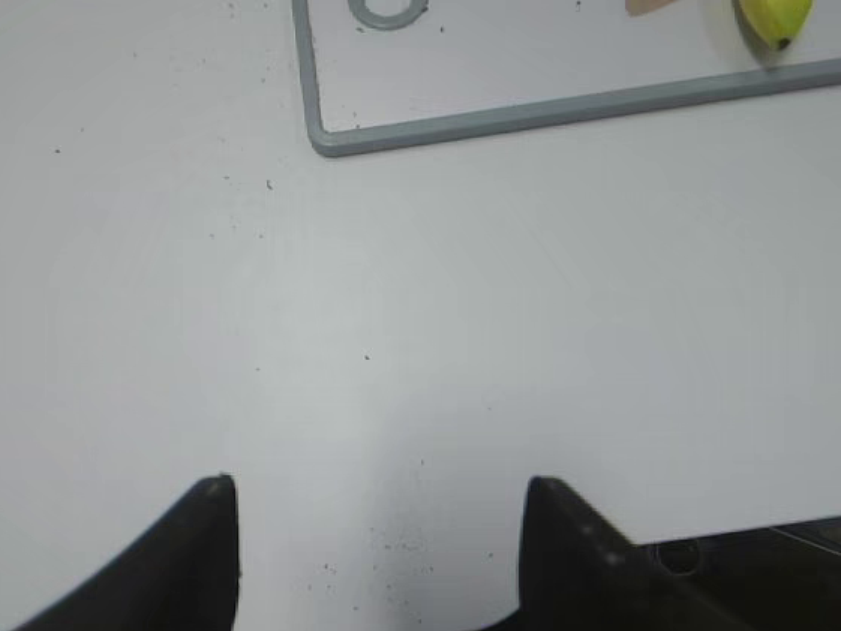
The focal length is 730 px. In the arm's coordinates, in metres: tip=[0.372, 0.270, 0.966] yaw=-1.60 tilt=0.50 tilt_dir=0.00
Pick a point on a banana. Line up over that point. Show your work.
Banana: at (778, 26)
Where the gripper would land: (378, 475)
Gap right in the image ≈ 0.171 m
Gap up in the image ≈ 0.194 m
Image right, in the arm's axes = (cos(yaw), sin(yaw)) = (cos(-1.60), sin(-1.60)) = (-0.029, -1.000)
Image up, in the arm's axes = (-sin(yaw), cos(yaw)) = (1.000, -0.029)
Move = gap right · image right + gap up · image up = 0.171 · (-0.029, -1.000) + 0.194 · (1.000, -0.029) = (0.189, -0.177) m
New position = tip + move = (0.372, 0.270) + (0.189, -0.177) = (0.561, 0.093) m
Distance to move = √(0.189² + (-0.177)²) = 0.259 m
Lined up already (within 0.02 m)? 0.259 ≥ 0.02, so no
